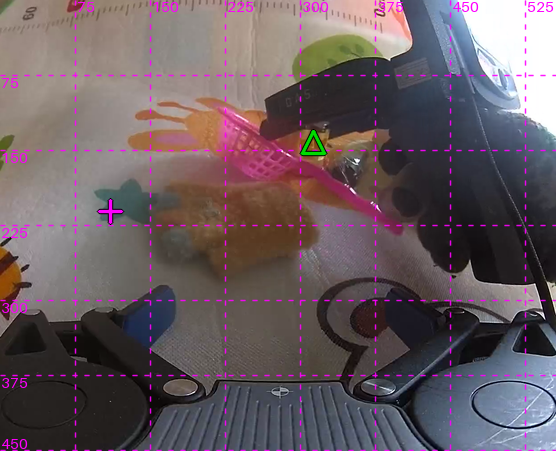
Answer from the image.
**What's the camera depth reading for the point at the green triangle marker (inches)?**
around 10.8 inches

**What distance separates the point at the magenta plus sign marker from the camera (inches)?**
around 7.3 inches

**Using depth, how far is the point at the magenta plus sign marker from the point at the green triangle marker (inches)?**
around 6.7 inches

